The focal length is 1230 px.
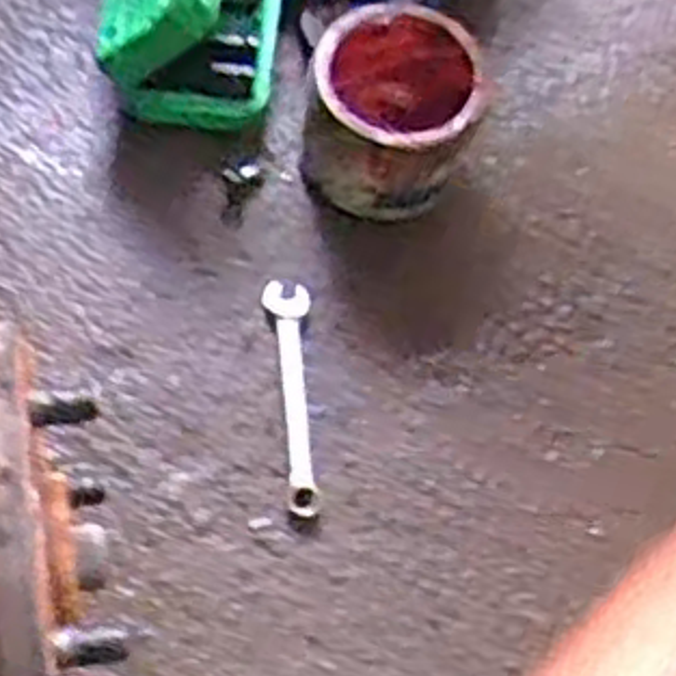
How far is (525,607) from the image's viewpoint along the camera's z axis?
0.692 meters

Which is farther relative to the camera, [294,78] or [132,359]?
[294,78]

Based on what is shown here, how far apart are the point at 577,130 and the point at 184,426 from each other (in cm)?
33.5

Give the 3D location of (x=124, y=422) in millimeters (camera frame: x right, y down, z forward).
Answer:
(-125, 49, 710)

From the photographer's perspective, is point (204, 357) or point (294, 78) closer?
point (204, 357)

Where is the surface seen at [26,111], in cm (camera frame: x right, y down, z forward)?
(-20.0, -14.5, 79.6)

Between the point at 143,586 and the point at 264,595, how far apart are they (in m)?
0.068

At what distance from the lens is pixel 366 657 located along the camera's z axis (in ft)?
2.189

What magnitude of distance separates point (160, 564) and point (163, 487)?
4.7 cm

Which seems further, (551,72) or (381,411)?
(551,72)

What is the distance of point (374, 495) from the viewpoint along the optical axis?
2.337ft

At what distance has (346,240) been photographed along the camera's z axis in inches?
30.87

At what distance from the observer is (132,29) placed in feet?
2.456

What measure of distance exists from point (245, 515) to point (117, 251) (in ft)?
0.610

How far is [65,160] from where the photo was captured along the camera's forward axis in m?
0.785

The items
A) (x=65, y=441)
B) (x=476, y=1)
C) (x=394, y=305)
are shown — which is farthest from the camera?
(x=476, y=1)

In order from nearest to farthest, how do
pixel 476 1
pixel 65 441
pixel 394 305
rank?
1. pixel 65 441
2. pixel 394 305
3. pixel 476 1

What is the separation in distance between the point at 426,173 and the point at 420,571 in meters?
0.234

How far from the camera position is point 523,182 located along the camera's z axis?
81.5cm

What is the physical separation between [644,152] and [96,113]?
0.359 meters

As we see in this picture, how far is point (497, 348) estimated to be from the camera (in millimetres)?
773

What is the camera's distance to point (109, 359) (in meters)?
0.727

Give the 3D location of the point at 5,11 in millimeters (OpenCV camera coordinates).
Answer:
(-221, -215, 827)
